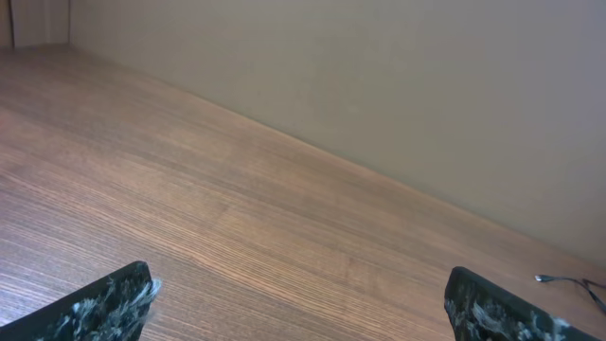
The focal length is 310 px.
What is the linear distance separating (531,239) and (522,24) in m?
0.432

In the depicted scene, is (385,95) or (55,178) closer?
(55,178)

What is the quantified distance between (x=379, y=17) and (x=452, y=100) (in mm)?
200

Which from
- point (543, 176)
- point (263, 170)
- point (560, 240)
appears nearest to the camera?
point (263, 170)

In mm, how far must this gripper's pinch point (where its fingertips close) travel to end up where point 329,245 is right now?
305

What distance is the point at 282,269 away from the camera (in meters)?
0.330

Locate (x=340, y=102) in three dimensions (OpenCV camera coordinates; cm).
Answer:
(7.1, -13.3, 59.7)

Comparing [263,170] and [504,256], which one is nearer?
[263,170]

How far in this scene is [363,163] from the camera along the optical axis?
0.645 m

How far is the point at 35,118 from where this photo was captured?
389 mm

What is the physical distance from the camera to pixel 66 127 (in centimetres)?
39.7

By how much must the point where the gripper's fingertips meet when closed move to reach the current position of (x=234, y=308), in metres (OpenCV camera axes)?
(-0.061, 0.088, 0.177)

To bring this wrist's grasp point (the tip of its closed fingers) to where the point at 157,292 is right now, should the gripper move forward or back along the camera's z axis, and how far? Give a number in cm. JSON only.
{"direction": "forward", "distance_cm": 16.3}

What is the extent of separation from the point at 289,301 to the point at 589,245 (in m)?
0.712

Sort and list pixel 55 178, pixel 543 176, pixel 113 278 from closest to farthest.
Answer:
pixel 113 278
pixel 55 178
pixel 543 176

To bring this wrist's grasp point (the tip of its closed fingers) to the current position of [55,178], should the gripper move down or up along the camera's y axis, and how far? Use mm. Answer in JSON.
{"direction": "up", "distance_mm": 26}

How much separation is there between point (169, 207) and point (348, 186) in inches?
12.05

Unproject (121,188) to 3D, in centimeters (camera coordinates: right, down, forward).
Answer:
(-20.4, 2.0, 34.2)

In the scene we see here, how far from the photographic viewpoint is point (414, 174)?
0.639 metres

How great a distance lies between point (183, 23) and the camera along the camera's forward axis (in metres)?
0.577

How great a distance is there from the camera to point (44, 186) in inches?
12.09

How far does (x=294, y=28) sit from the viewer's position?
0.551m

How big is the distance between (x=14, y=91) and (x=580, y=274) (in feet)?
3.293

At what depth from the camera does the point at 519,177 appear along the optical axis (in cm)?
60.5

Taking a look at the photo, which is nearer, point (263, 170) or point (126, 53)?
point (263, 170)

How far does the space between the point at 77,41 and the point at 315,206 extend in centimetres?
60.4

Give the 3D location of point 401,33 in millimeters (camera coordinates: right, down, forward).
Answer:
(169, -237, 526)
